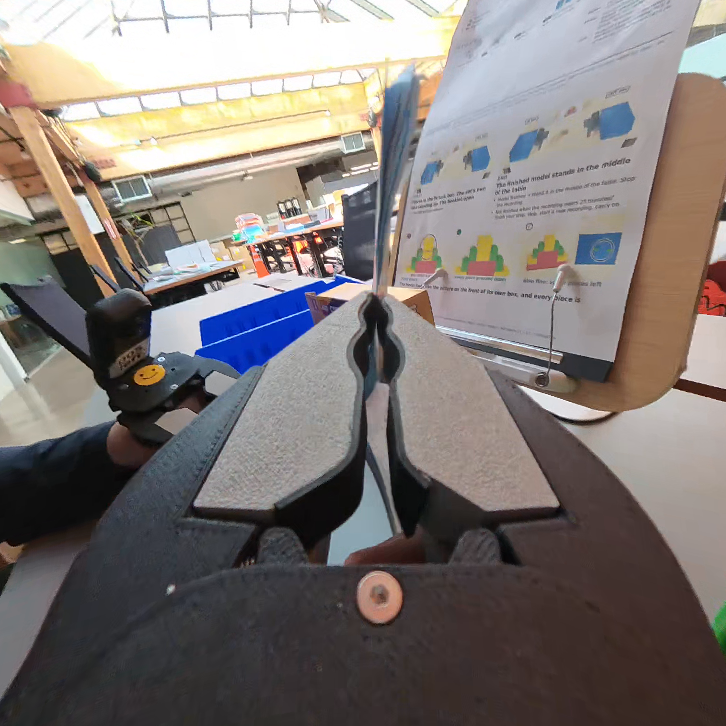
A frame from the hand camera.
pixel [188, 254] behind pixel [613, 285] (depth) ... 148.1 in
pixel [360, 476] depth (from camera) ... 3.2 in
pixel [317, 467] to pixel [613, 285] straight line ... 11.2 in
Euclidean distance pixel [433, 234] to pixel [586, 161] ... 7.0 in
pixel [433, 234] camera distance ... 17.2 in
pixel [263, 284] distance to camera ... 74.5 in
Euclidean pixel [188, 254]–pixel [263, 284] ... 103.6 in
